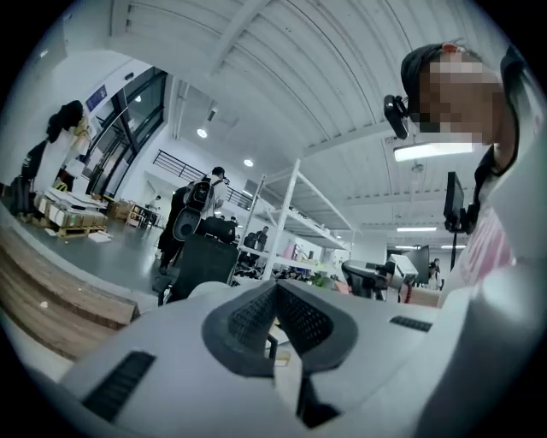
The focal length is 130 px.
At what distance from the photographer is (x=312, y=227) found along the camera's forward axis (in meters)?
1.32

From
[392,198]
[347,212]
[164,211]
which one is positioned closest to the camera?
[392,198]

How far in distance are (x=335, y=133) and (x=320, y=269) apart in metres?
1.93

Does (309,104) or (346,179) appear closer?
(309,104)

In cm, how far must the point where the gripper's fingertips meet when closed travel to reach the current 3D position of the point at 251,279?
158.5

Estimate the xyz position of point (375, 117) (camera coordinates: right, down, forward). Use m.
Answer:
(1.285, -1.263, 1.130)

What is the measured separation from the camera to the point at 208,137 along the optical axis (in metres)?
5.07

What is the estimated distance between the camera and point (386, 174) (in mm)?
1907

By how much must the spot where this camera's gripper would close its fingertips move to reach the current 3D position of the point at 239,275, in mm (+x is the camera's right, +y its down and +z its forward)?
(-451, 689, 1409)

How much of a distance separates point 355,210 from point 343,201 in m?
0.73

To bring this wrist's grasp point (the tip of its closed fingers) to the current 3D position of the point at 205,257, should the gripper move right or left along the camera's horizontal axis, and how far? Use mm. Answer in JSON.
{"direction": "left", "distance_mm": 616}

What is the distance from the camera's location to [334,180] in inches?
103.45

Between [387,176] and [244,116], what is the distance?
2709 mm

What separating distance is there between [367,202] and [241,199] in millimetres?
6179

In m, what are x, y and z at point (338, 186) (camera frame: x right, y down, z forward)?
(1.483, -0.718, 2.787)

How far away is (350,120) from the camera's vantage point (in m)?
1.32

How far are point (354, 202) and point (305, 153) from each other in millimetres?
1924

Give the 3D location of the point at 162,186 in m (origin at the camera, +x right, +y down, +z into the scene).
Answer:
(-5.182, -1.423, 4.764)

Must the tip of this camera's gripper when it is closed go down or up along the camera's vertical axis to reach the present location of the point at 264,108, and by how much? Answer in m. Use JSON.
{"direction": "up", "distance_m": 1.579}

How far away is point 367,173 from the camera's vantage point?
6.876 feet

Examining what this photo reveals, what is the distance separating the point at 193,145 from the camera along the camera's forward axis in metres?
5.53

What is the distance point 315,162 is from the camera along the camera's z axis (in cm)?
229.5

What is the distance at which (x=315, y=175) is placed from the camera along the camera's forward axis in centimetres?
268.0

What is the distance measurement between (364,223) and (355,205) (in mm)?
1879

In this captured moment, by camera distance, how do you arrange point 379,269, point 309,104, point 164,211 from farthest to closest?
1. point 164,211
2. point 309,104
3. point 379,269

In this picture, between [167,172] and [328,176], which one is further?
[167,172]
